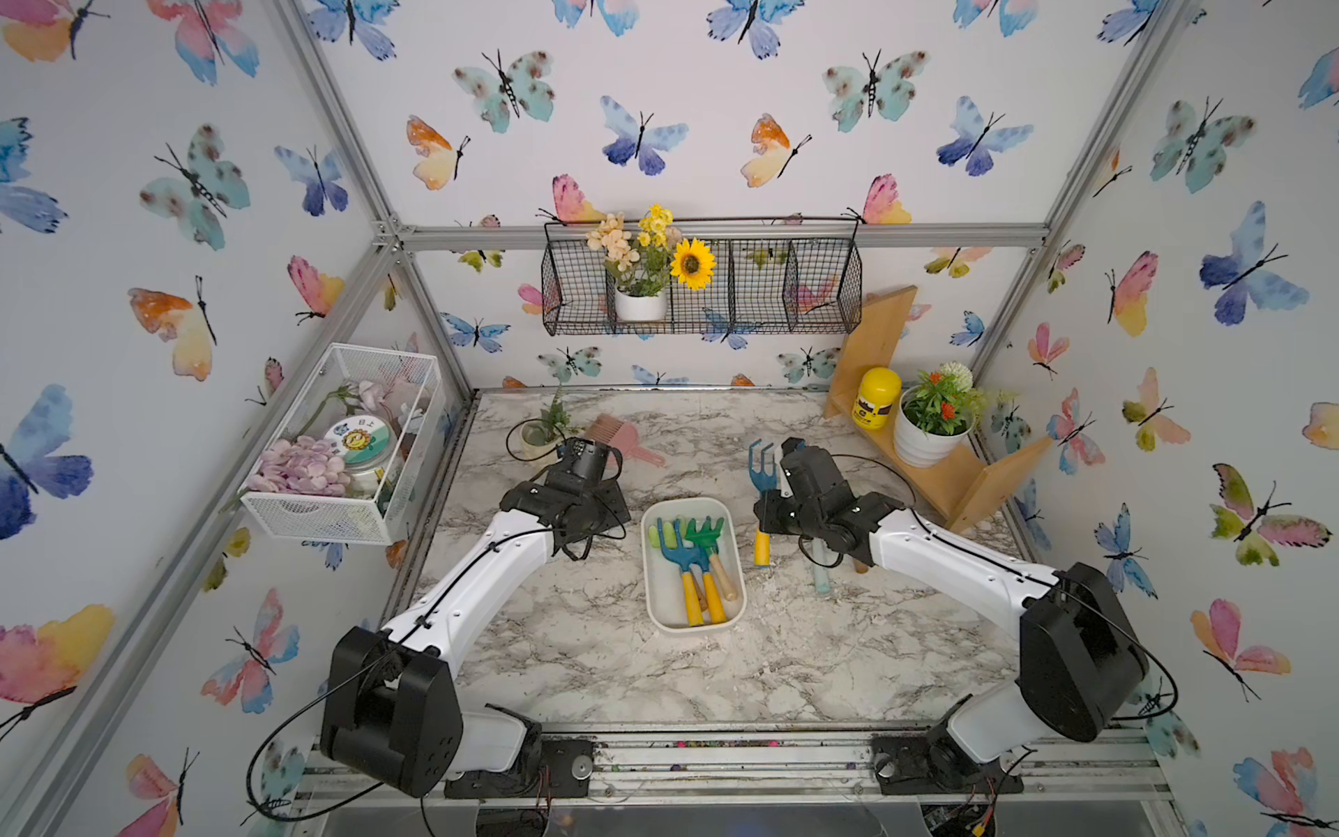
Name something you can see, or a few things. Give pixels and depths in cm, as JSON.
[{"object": "yellow jar", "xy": [880, 386], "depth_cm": 99.5}, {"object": "wooden corner shelf", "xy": [955, 487], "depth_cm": 96.6}, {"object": "white pot red flowers", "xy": [935, 413], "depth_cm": 88.5}]
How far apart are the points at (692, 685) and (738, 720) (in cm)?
8.6
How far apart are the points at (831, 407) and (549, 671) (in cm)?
75.7
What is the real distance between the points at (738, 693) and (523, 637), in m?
0.365
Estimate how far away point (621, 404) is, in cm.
122.1
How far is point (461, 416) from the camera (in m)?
1.256
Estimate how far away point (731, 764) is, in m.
0.763
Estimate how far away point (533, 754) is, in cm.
66.3
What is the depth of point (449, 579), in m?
0.490
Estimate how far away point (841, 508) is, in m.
0.676
